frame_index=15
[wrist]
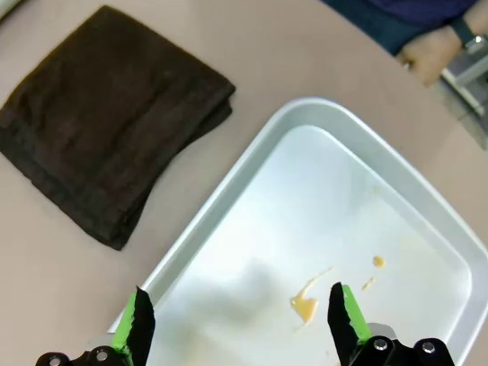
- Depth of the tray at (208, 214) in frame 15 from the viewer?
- Approx. 22.8 cm.
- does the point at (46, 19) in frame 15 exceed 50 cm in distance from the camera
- Nope.
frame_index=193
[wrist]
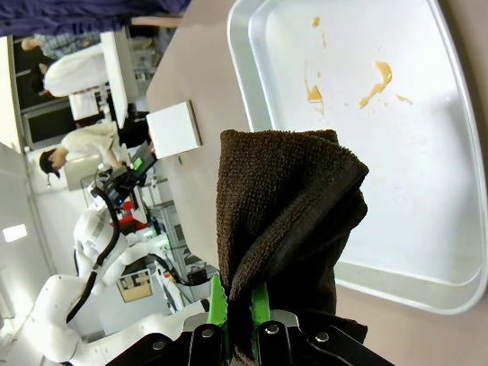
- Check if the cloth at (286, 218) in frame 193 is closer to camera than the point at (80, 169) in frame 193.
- Yep.
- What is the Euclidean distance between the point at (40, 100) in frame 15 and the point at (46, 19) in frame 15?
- Approx. 10.2 cm.
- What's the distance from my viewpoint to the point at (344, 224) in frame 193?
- Approx. 12.9 cm.
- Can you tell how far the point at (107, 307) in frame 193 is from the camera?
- Approx. 480.8 cm.
